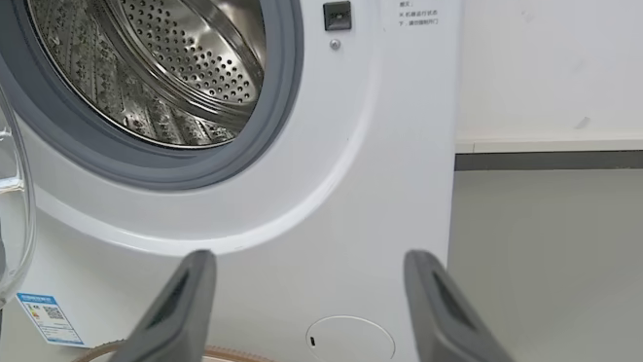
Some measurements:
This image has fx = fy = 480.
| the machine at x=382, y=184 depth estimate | 0.462 m |
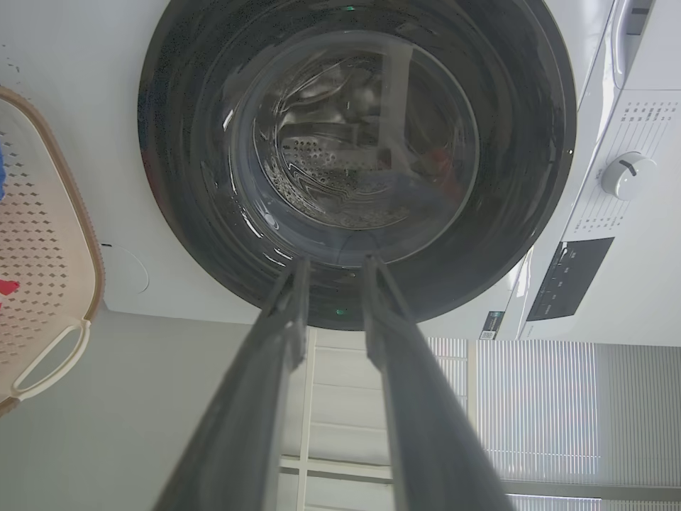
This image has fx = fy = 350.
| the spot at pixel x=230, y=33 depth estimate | 0.333 m |
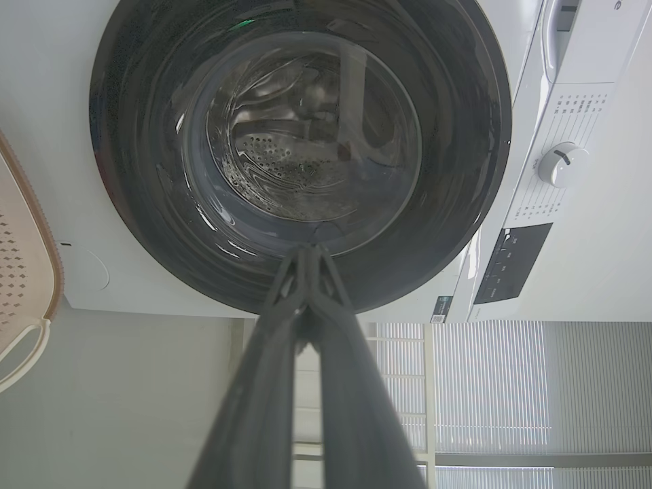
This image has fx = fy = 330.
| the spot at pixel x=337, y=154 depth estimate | 0.468 m |
